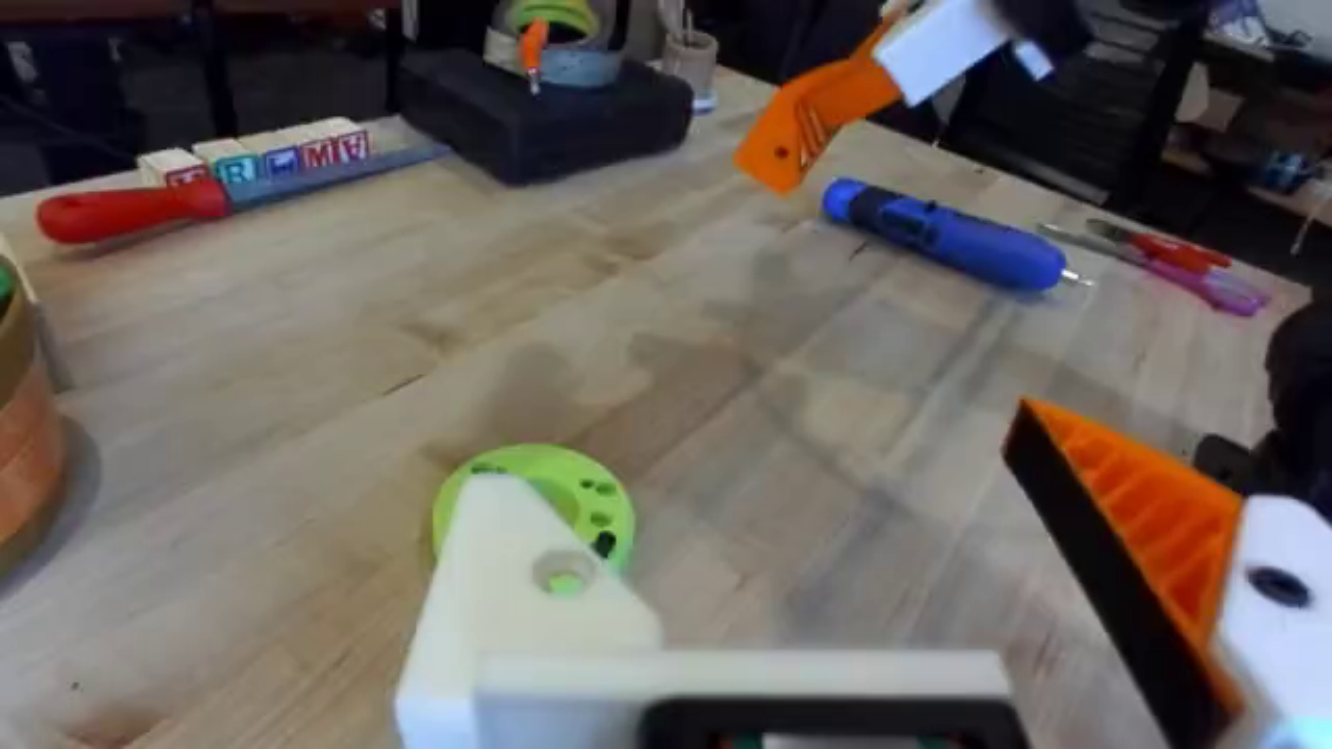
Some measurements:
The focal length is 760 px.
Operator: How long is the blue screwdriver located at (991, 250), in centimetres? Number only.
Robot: 25.2
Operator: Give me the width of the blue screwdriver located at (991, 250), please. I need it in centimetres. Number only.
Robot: 4.4
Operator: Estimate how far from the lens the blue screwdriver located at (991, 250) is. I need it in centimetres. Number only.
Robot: 62.2
